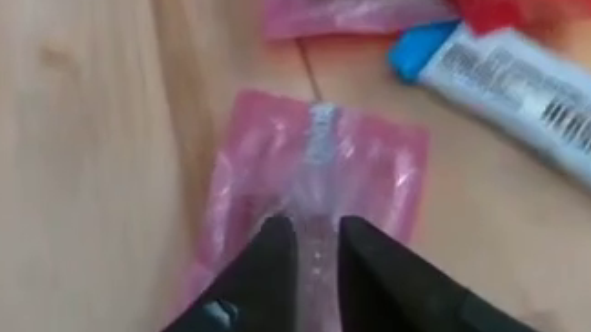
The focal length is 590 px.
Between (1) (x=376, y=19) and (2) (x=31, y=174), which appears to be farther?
(1) (x=376, y=19)

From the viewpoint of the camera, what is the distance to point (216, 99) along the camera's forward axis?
17.7cm

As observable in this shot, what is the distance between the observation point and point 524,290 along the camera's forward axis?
6.13 inches

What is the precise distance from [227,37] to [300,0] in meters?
0.026

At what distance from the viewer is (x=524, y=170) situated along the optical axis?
0.173 m

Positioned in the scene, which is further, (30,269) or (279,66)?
(279,66)

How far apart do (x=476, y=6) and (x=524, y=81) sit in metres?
0.028

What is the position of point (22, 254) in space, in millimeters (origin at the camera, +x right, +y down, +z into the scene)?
(-70, 23, 150)

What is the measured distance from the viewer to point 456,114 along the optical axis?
0.590 ft

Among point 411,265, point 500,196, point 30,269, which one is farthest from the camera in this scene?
point 500,196

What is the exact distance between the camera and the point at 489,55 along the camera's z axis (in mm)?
179

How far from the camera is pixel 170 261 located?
0.152 meters

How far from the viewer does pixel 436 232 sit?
16.2 centimetres

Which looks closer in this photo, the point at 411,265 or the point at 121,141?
the point at 411,265

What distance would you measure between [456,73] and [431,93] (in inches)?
0.40

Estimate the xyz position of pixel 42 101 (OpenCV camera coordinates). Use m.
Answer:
(-0.074, -0.019, 0.172)

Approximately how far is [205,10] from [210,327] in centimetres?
14.6

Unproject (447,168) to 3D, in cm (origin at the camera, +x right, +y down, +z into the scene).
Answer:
(4.3, 0.1, 17.1)

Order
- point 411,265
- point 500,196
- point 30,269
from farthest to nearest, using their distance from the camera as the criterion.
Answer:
1. point 500,196
2. point 30,269
3. point 411,265

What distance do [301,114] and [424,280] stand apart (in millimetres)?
94

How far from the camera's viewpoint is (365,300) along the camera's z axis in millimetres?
91

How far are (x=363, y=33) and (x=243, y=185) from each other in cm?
6.8

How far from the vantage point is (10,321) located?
142mm
